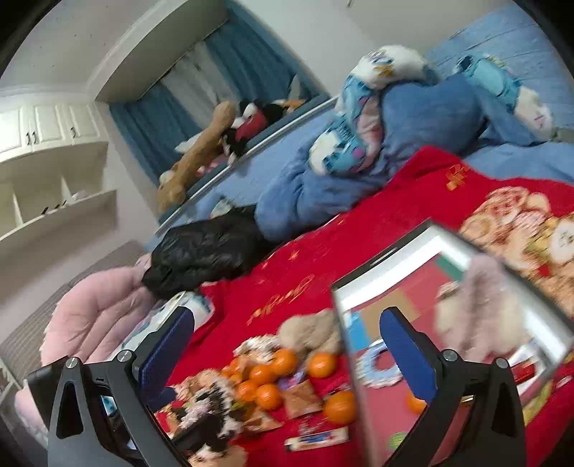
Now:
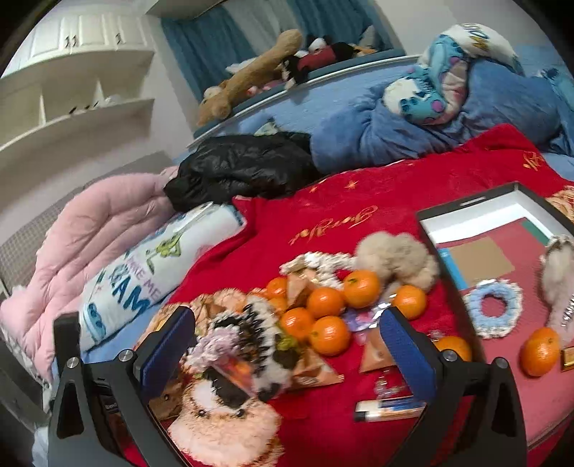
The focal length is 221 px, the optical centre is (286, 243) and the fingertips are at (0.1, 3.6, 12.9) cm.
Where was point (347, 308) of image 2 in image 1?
[279, 377]
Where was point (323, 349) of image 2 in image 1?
[266, 406]
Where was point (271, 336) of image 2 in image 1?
[228, 402]
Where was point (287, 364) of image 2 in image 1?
[238, 418]
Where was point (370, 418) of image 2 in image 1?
[293, 448]
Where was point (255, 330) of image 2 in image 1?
[219, 399]
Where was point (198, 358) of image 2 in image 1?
[187, 422]
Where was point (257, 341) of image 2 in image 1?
[221, 406]
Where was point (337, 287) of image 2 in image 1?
[268, 362]
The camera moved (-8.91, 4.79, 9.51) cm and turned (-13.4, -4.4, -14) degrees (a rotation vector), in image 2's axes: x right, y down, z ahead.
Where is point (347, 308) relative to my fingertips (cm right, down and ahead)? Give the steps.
In image 1: (279, 377)
Lens distortion: too large to triangulate
Depth by eye ≈ 22.3 cm
Right of the camera ≈ 6.6 cm
Down from the camera ≈ 6.9 cm
Offset = (right, down, depth) - fingertips = (6.6, 6.9, 22.3) - (0.1, 3.6, 12.9) = (6.5, 3.3, 9.4) cm
Is that point where the fingertips would close? no
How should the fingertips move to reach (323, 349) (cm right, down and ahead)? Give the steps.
In image 1: (266, 406)
Lens distortion: too large to triangulate
Depth by eye ≈ 19.1 cm
Right of the camera ≈ 3.6 cm
Down from the camera ≈ 10.0 cm
Offset = (right, down, depth) - fingertips = (3.6, 10.0, 19.1) - (0.1, 3.6, 12.9) = (3.5, 6.4, 6.2) cm
Is that point where the fingertips would close? no
